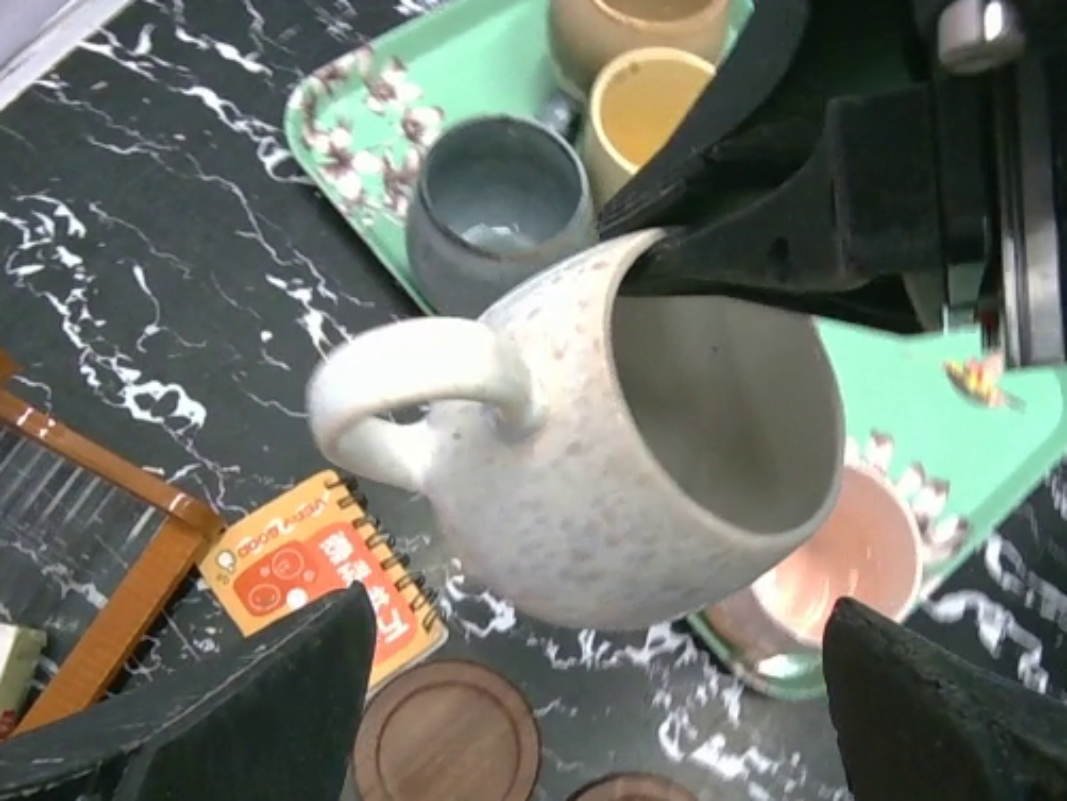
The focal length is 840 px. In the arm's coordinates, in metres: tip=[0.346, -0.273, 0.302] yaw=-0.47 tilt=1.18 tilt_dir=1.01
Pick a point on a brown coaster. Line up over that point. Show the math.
Brown coaster: at (445, 746)
Where the gripper would land: (485, 707)
Gap right in the image ~ -0.018 m
Gap up in the image ~ -0.019 m
Image right, in the arm's axes = (cos(yaw), sin(yaw)) = (cos(-0.47), sin(-0.47)) = (0.892, -0.453)
Image up, in the arm's axes = (-sin(yaw), cos(yaw)) = (0.453, 0.892)
Move = gap right * image right + gap up * image up = -0.018 * (0.892, -0.453) + (-0.019) * (0.453, 0.892) = (-0.025, -0.009) m
Goal = tip + move = (0.346, -0.273) + (-0.025, -0.009) = (0.321, -0.282) m
Distance to move = sqrt((-0.025)**2 + (-0.009)**2) = 0.027 m
Lined up before the move (within 0.02 m)? 0.027 >= 0.02, so no
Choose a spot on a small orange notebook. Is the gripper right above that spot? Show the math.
Small orange notebook: at (309, 544)
Where the gripper would land: (485, 707)
Gap right in the image ~ -0.091 m
Gap up in the image ~ 0.075 m
Image right, in the arm's axes = (cos(yaw), sin(yaw)) = (cos(-0.47), sin(-0.47)) = (0.892, -0.453)
Image up, in the arm's axes = (-sin(yaw), cos(yaw)) = (0.453, 0.892)
Move = gap right * image right + gap up * image up = -0.091 * (0.892, -0.453) + 0.075 * (0.453, 0.892) = (-0.047, 0.108) m
Goal = tip + move = (0.346, -0.273) + (-0.047, 0.108) = (0.299, -0.165) m
Distance to move = sqrt((-0.047)**2 + 0.108**2) = 0.118 m
Lined up (within 0.02 m)? 0.118 >= 0.02, so no
